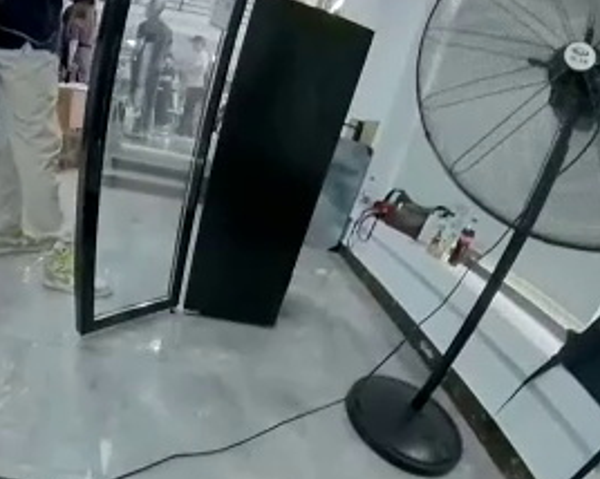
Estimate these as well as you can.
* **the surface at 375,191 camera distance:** 2395 mm
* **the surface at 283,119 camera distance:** 1013 mm
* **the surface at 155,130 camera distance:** 850 mm
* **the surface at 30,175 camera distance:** 971 mm
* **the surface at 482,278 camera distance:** 1566 mm
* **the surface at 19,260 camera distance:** 1121 mm
